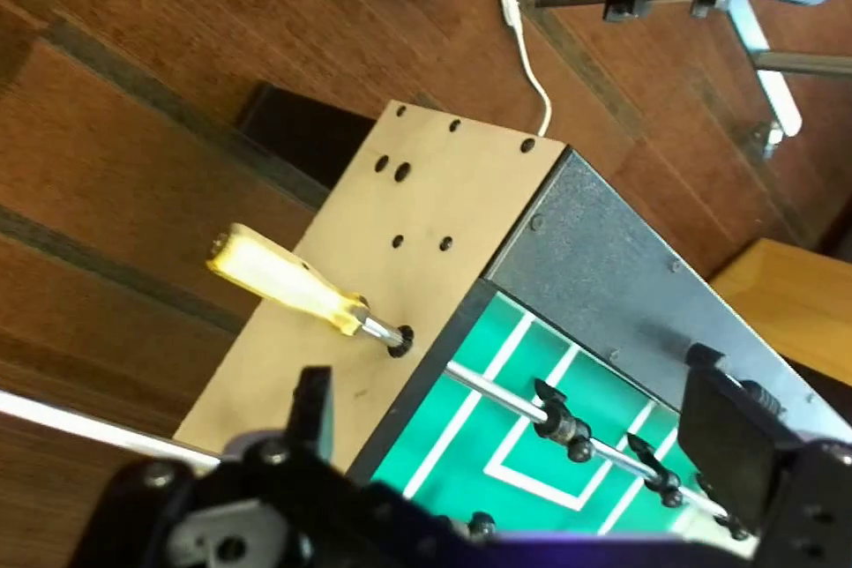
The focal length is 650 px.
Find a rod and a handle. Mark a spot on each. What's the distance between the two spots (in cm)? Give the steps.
Rod: pixel (459, 373), depth ≈ 56.2 cm
Handle: pixel (251, 261), depth ≈ 43.2 cm
Gap across the image ≈ 17.6 cm
Depth gap = 56.2 − 43.2 = 13.0 cm
Straight-line distance = √(gap across the image² + depth gap²) = √(17.6² + 13.0²) = 21.9 cm
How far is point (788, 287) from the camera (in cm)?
192.6
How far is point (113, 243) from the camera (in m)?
1.266
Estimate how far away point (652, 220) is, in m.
1.878
